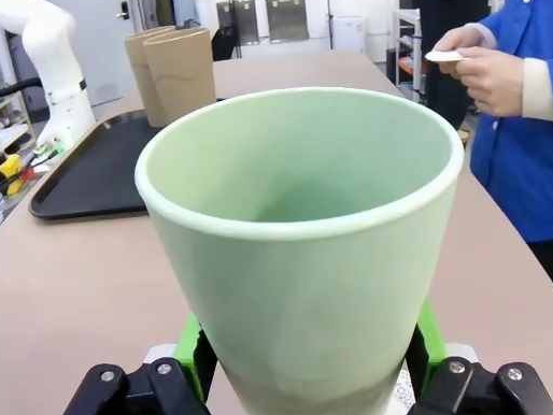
In camera coordinates, point (135, 137) has a depth of 60 cm.
The range from the camera to point (184, 125) is 11 cm.
The depth of point (369, 31) is 396 cm.
Comparing point (535, 96) with point (23, 410), the object at greater depth is point (535, 96).
When point (280, 171) and point (356, 268) are compared by camera distance, the farther is point (280, 171).
